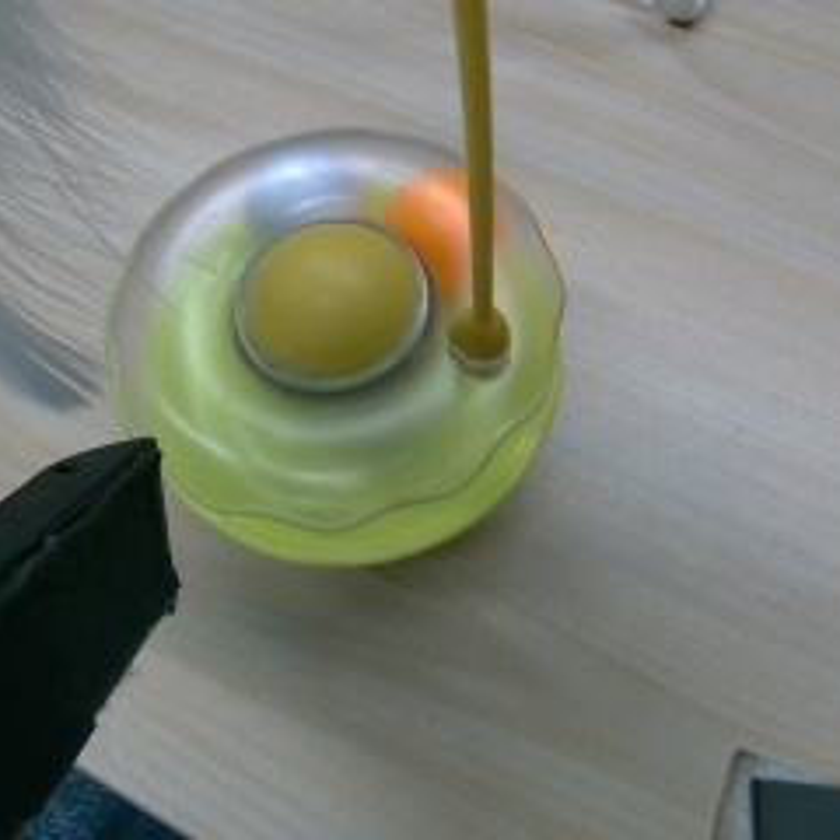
Does the yellow ball located at x=334, y=302 fit in 1.8 centimeters of space side to side? Format: JSON
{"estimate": false}
Looking at this photo, what's the depth of the orange ball located at x=432, y=211, in cm? Format: JSON
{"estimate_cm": 14.6}
